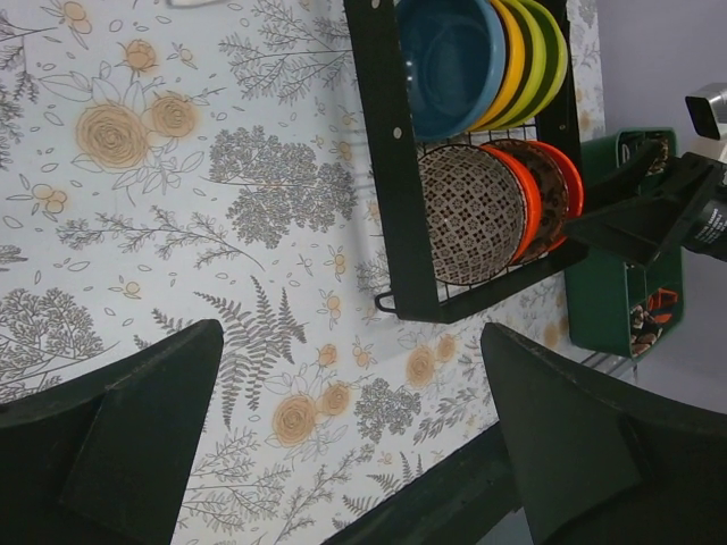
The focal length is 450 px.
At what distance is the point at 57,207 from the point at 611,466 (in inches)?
11.22

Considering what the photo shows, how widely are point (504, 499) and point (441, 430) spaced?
16.6cm

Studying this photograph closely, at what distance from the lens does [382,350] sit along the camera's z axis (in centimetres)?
41.0

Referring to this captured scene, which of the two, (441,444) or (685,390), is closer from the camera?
(441,444)

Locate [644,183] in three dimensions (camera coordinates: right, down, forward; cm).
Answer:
(30.0, -9.7, 45.6)

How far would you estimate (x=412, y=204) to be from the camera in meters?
0.34

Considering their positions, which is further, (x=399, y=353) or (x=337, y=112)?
(x=399, y=353)

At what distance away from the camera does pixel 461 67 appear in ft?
1.14

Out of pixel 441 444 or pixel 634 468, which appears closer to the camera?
pixel 634 468

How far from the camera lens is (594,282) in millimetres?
592

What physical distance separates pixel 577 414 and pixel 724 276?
786mm

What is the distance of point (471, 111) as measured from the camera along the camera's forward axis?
0.33 metres

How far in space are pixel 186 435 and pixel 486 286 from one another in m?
0.36

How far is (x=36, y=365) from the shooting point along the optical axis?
24.6 centimetres

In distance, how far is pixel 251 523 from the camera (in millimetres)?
329

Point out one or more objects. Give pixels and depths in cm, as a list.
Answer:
- rack (386, 170): 35.2 cm

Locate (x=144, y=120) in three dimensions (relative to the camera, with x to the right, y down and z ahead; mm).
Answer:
(-132, -98, 279)

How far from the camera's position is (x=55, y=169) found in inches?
9.82
